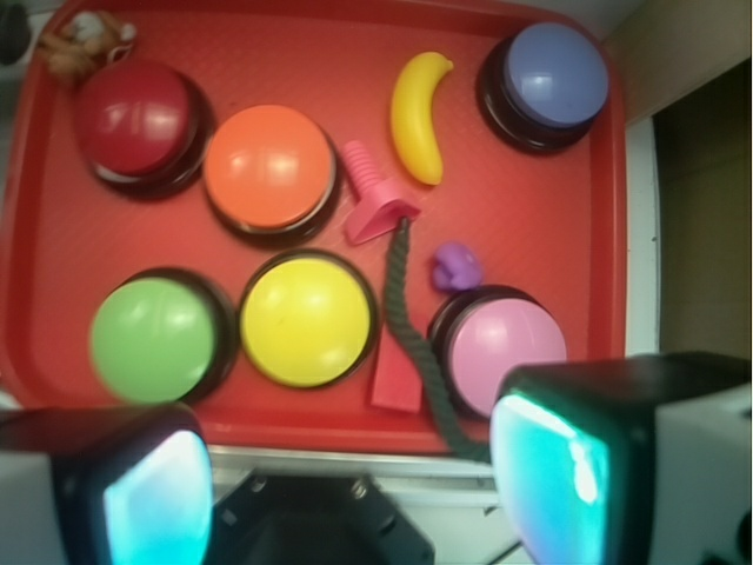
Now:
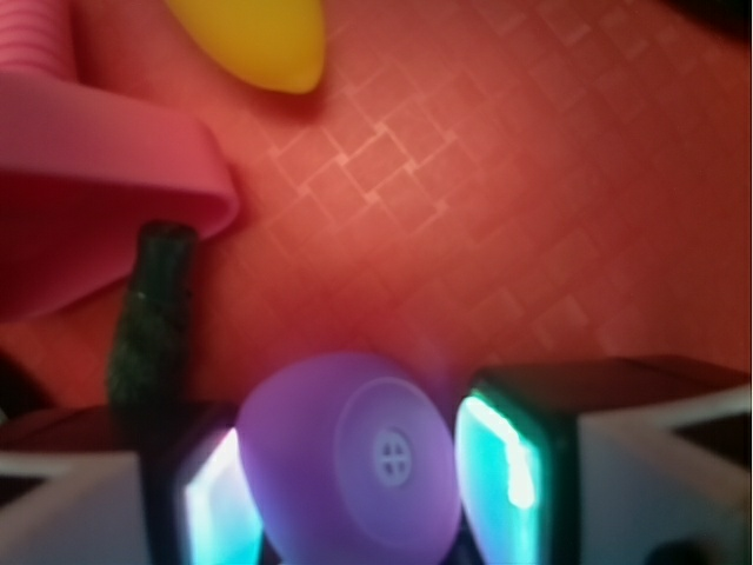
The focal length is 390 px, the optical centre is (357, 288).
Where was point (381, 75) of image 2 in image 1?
[447, 179]
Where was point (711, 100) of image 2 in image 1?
[534, 176]
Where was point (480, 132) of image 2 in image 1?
[472, 191]
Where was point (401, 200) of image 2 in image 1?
[455, 209]
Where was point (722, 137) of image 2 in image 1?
[538, 185]
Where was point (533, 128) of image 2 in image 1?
[485, 189]
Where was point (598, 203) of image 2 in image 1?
[503, 206]
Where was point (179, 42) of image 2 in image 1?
[395, 171]
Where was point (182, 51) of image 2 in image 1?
[397, 173]
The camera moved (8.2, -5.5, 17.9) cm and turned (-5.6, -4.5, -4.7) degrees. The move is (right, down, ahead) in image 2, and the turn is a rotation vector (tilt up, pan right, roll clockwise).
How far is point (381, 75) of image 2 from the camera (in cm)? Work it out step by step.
Same point in image 1: (447, 179)
Lens distortion: small
Without the rotation = (447, 179) rotated by (5.6, 4.5, 4.7) degrees = (494, 143)
Shift in x = 494 - 381 = 113 px
Pixels from centre = 494 - 357 = 137 px
Depth = (focal length · move right - pixels from centre · move ahead) / shift = (390 · 8.2 - 137 · 17.9) / 113 = (3198 - 2452.3) / 113 = 745.7 / 113 = 6.6 cm
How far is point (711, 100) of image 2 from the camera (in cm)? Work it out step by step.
Same point in image 1: (534, 176)
Lens distortion: too large to triangulate
Depth by eye ≈ 6.4 cm
